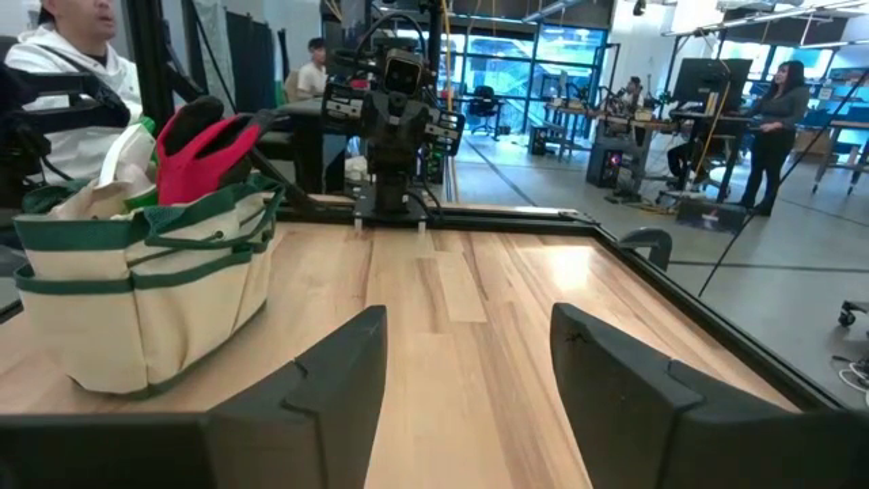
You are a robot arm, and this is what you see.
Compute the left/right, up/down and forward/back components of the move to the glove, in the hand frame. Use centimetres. left 19, up 1, forward 27
